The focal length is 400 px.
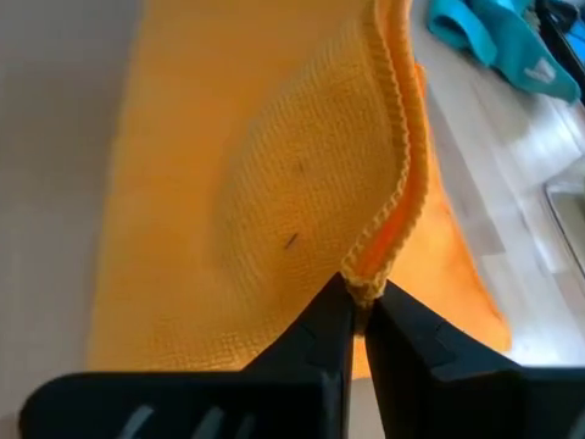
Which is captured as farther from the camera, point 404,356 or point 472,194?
point 472,194

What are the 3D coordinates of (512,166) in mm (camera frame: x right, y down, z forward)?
(178, -43, 306)

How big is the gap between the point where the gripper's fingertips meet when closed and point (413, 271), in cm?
9.8

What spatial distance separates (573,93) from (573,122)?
84 mm

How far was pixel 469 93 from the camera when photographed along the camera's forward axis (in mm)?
330

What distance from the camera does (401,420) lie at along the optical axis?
0.070 metres

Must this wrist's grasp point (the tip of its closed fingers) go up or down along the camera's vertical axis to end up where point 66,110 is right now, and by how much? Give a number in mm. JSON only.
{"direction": "up", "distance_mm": 60}

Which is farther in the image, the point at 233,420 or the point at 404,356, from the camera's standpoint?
the point at 404,356

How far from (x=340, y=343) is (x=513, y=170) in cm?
30.0

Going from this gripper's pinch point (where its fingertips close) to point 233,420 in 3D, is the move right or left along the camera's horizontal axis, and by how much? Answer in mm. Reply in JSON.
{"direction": "left", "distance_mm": 24}

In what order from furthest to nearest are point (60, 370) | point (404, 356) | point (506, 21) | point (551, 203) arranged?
1. point (506, 21)
2. point (551, 203)
3. point (60, 370)
4. point (404, 356)

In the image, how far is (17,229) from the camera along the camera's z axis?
12.9cm

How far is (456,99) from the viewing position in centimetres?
31.2

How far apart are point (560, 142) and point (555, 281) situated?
192mm

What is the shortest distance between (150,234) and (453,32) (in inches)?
13.38

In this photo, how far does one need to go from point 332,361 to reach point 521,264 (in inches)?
9.45

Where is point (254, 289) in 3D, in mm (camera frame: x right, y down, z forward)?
(-13, 24, 136)

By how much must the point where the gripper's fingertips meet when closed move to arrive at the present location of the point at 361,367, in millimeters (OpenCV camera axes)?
(9, 42, 51)

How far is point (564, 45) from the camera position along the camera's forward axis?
0.509 m

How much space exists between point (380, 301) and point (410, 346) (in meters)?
0.020

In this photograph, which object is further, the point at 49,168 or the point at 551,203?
the point at 551,203

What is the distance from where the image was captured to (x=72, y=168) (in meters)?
0.146

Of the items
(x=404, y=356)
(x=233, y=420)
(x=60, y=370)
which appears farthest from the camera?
(x=60, y=370)

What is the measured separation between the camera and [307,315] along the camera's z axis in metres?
0.077

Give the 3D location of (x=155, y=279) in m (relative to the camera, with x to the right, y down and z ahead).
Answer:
(-0.047, 0.021, 0.139)

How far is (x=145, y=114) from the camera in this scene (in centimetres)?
16.9

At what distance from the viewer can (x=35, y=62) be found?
158mm
